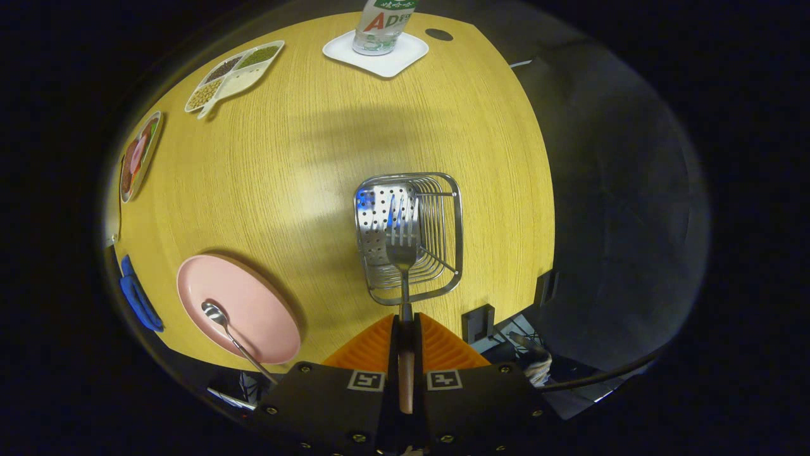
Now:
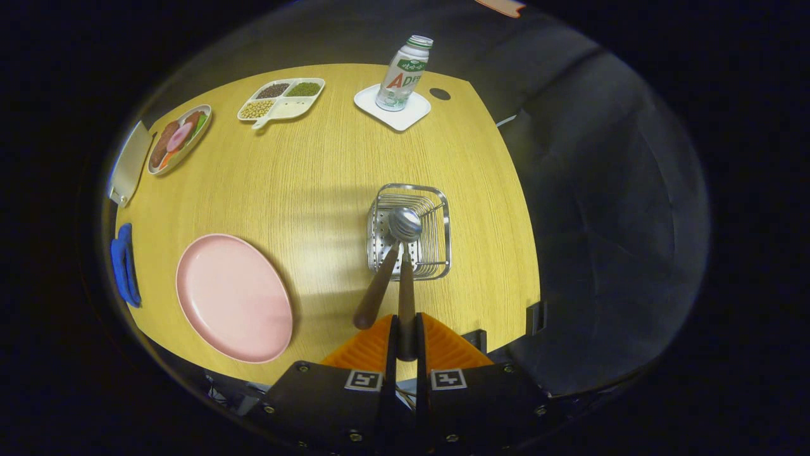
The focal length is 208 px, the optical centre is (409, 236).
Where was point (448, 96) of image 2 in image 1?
[449, 37]
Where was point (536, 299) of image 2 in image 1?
[549, 267]
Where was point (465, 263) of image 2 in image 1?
[477, 236]
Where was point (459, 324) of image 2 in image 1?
[467, 301]
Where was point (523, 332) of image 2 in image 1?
[531, 301]
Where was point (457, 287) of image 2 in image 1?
[466, 264]
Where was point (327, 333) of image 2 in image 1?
[334, 327]
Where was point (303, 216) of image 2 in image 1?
[278, 208]
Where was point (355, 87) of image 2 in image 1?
[325, 38]
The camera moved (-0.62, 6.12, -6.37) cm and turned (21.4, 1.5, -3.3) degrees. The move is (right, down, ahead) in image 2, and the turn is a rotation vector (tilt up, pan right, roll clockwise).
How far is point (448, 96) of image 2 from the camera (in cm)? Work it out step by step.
In image 1: (449, 37)
Lens distortion: too large to triangulate
Depth: about 41.3 cm
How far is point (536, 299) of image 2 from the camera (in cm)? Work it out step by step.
In image 1: (549, 267)
Lens distortion: too large to triangulate
Depth: about 36.8 cm
